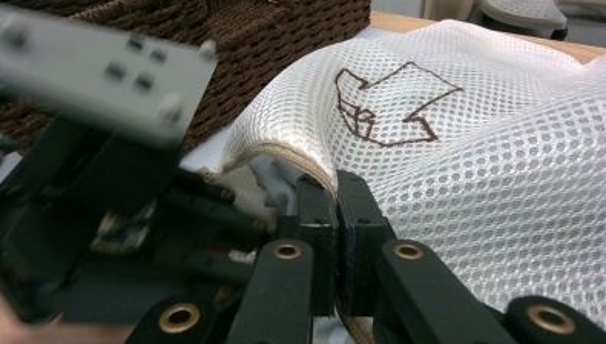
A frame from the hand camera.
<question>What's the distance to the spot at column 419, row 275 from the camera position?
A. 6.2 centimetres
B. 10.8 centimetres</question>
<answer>A.</answer>
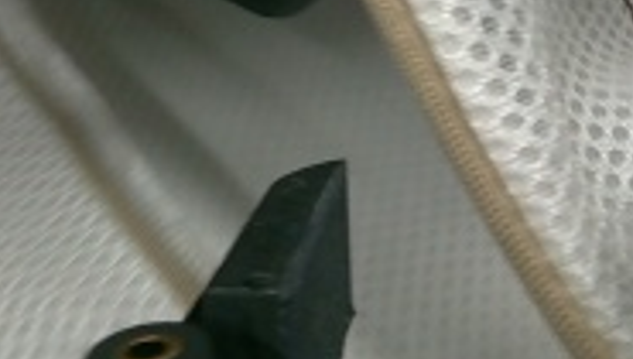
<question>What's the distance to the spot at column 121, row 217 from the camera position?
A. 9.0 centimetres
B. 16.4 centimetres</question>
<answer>B.</answer>
